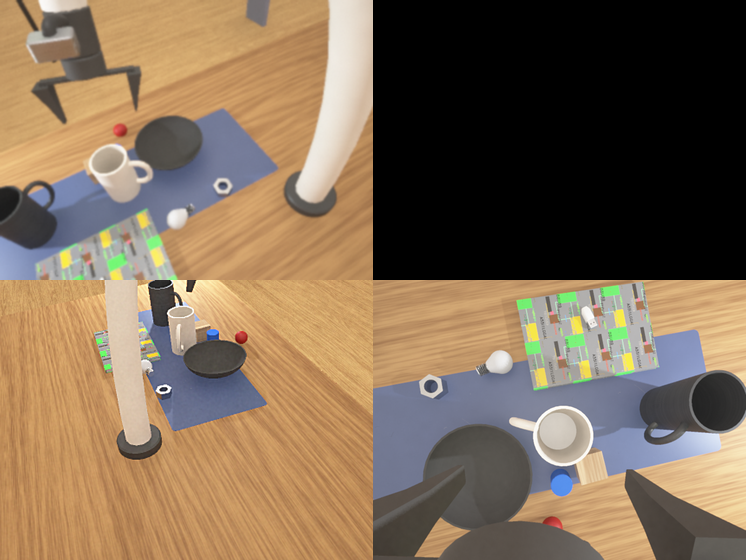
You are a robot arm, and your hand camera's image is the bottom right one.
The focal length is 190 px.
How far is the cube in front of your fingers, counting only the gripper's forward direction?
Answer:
144 mm.
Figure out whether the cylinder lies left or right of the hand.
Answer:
Right.
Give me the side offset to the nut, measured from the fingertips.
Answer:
198 mm to the left.
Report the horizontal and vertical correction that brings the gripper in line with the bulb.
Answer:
85 mm to the left and 79 mm up.
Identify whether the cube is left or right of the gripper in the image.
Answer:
Right.
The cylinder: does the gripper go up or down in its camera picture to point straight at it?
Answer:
Down.
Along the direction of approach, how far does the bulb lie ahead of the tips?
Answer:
177 mm.
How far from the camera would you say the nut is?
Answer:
299 mm.
